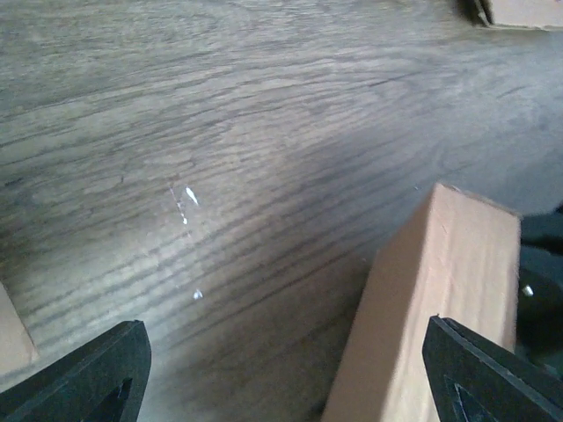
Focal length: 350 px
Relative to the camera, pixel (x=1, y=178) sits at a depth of 7.1 inches.
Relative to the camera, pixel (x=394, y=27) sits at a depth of 13.2 inches.
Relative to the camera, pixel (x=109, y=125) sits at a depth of 8.2 inches.
